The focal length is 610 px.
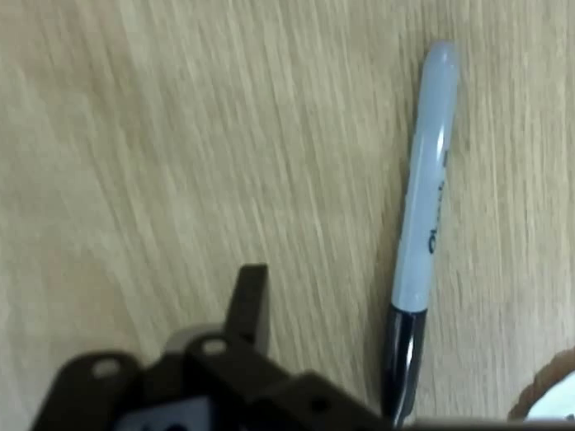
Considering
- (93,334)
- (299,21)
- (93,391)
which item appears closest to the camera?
(93,391)

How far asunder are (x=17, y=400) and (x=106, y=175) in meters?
0.09

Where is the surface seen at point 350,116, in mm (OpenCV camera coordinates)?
(20, -31, 187)

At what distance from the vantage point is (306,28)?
0.18m

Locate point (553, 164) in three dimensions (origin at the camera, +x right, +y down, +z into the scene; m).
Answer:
(0.086, -0.017, 0.192)

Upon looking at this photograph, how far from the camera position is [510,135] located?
18.9cm

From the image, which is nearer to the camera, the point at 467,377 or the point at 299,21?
the point at 299,21

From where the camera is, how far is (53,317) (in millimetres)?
211

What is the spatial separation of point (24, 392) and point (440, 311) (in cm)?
15.0

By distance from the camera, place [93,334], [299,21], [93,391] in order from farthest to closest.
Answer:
[93,334] > [299,21] > [93,391]

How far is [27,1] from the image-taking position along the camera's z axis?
0.18 metres

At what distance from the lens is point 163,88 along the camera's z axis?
0.609 ft

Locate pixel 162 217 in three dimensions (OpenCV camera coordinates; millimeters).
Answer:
(-41, 1, 199)

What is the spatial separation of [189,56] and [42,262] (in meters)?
0.08

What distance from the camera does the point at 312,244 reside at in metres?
0.20

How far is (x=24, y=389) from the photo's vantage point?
220 millimetres

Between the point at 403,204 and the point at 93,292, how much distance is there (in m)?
0.11

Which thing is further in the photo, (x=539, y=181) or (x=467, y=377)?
(x=467, y=377)

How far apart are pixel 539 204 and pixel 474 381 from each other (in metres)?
0.07

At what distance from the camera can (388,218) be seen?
0.20 meters

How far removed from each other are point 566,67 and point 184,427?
151 mm

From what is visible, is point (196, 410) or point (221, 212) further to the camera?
point (221, 212)

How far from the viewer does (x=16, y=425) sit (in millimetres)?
225
